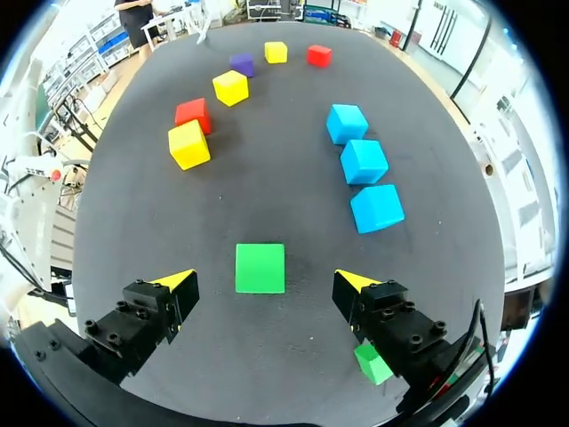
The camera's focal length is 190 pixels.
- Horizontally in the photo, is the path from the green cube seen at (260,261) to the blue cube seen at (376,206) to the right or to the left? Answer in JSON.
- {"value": "right"}
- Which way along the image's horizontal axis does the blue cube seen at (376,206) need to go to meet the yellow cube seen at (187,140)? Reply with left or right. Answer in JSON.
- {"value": "left"}
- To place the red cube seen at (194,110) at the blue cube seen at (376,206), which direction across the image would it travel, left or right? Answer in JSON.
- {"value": "right"}
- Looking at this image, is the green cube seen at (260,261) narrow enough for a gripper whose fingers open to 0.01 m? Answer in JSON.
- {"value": false}
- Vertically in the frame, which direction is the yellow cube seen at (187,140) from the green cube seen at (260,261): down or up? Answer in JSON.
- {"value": "up"}
